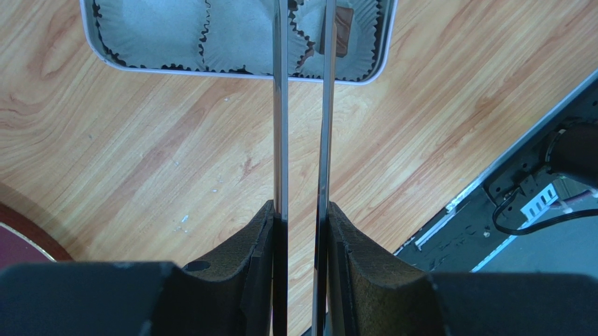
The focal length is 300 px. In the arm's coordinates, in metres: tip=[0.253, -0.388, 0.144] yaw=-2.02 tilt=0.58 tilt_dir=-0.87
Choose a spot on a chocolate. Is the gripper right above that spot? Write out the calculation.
Chocolate: pixel (343, 17)
Where the gripper would land: (264, 142)
Offset right in the picture ≈ 0.058 m
Offset up in the picture ≈ 0.099 m
Picture right, in the arm's axes = (cos(yaw), sin(yaw)) = (cos(-2.02), sin(-2.02)) = (-0.434, -0.901)
Picture up, in the arm's axes = (-sin(yaw), cos(yaw)) = (0.901, -0.434)
Move = offset right × picture right + offset up × picture up = 0.058 × (-0.434, -0.901) + 0.099 × (0.901, -0.434) = (0.064, -0.095) m
Target = tip + move = (0.253, -0.388) + (0.064, -0.095) = (0.317, -0.483) m
Length of the move = √(0.064² + (-0.095)²) = 0.115 m
Lined up (within 0.02 m)? 0.115 ≥ 0.02, so no
